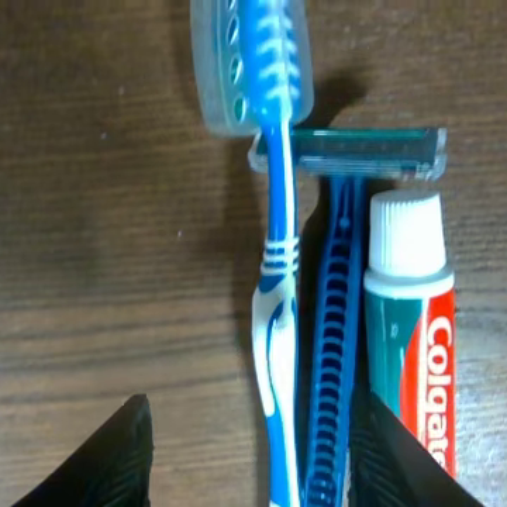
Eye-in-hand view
- end effector advance needed to reach the blue toothbrush at column 275, row 211: 2.8 centimetres
- side offset from the fingertips to the blue toothbrush at column 275, row 211: Right: 1.0 centimetres
- wrist-cam vertical offset from the gripper's centerline to the blue toothbrush at column 275, row 211: Up: 3.6 centimetres
